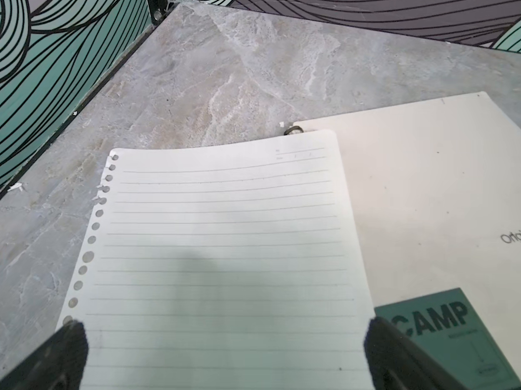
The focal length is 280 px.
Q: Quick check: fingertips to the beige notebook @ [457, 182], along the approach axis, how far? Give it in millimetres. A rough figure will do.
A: 118 mm
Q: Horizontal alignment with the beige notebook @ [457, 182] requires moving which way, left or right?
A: right
